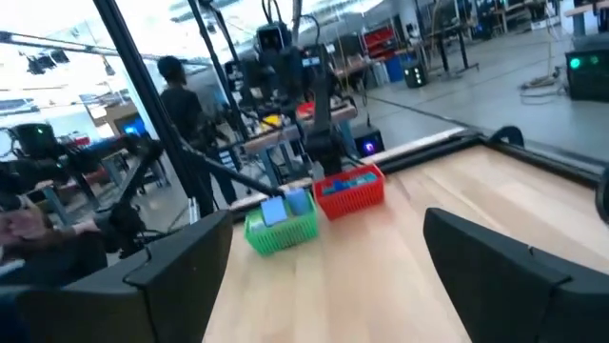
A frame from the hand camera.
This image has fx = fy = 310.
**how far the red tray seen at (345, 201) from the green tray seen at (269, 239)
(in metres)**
0.176

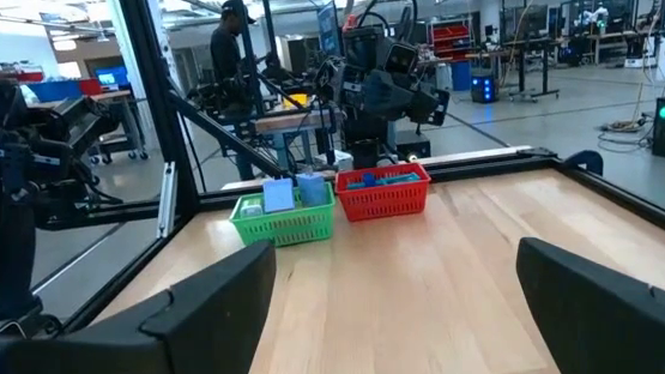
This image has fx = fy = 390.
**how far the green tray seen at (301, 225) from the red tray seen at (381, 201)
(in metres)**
0.136

